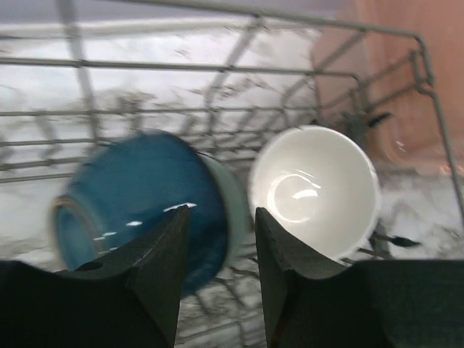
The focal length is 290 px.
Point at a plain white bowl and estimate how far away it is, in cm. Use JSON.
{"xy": [313, 177], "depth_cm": 28.9}
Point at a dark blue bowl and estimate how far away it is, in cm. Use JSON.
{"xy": [121, 192], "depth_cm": 14.3}
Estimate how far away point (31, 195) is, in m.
0.257
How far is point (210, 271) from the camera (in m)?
0.166
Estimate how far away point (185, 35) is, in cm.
34.2
